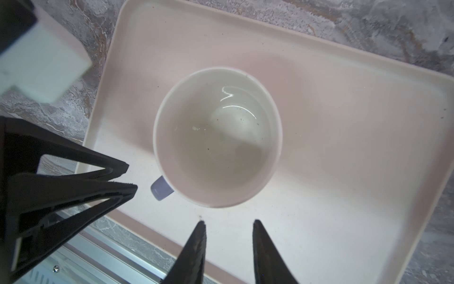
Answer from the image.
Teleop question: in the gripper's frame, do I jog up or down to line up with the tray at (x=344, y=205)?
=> It's down in the gripper's frame.
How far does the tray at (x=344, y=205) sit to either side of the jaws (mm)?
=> That's 124 millimeters right.
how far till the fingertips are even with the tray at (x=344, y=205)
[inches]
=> Roughly 2.3 inches.
